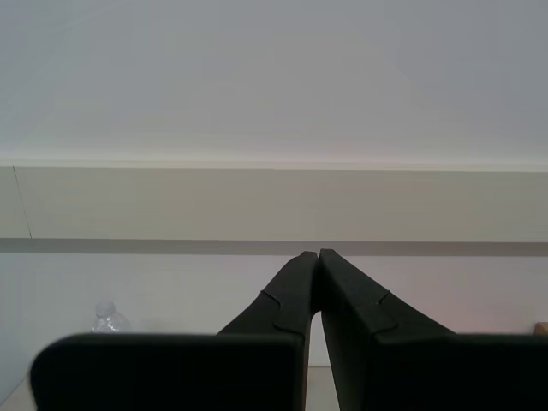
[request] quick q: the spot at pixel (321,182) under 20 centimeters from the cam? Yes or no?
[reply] No.
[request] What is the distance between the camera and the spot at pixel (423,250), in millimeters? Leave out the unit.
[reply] 524
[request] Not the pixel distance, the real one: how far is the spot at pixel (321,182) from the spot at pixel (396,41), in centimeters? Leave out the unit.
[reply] 20
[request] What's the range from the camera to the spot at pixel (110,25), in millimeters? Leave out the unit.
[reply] 417
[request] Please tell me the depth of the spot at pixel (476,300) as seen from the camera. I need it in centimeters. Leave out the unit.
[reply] 56
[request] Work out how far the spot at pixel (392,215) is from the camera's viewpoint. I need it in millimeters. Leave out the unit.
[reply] 486
